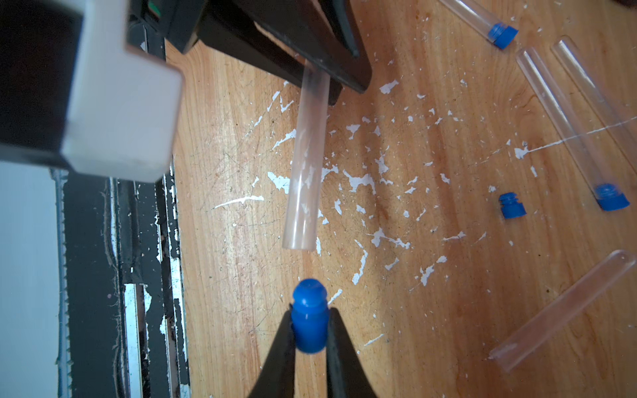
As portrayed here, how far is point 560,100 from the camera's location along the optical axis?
0.22 meters

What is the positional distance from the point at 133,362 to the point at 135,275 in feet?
0.26

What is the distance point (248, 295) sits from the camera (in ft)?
0.71

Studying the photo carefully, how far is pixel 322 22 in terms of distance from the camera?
0.329 ft

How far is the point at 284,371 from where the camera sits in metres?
0.06

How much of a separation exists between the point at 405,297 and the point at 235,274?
166mm

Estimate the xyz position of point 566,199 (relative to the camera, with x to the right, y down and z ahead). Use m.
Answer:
(0.243, 0.005, 0.212)

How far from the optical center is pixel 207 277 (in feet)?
0.72

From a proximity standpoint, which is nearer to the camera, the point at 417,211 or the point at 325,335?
the point at 325,335

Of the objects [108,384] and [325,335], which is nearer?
[325,335]

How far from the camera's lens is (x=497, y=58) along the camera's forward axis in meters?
0.22

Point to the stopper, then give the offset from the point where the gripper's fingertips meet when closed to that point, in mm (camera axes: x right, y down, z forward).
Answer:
(310,317), offset (-1, -8, -12)

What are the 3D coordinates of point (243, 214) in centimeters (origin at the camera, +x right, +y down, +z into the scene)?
(-6.8, 1.9, 22.3)

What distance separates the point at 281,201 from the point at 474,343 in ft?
0.72

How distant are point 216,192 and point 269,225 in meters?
0.06

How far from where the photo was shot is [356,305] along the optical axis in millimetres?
212

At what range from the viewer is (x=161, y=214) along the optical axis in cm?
22.9
